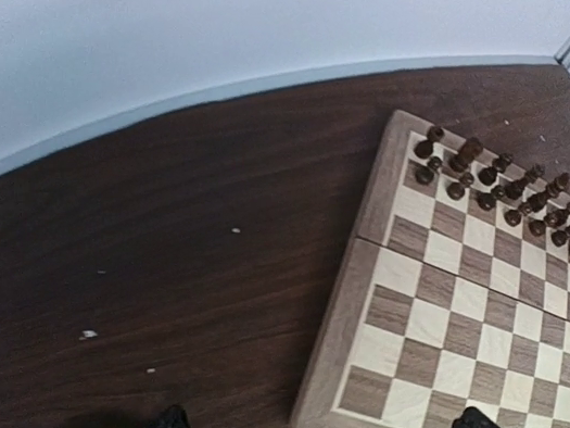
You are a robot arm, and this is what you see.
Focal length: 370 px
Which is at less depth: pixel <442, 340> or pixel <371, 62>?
pixel <442, 340>

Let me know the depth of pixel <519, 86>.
41.3 cm

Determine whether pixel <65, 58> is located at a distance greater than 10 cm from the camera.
yes

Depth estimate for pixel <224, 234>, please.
27.8 cm

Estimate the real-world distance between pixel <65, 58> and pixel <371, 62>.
31.6 cm

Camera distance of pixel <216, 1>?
27.3 cm

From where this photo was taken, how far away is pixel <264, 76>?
36.5 cm

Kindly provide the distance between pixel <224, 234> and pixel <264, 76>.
18.2 cm

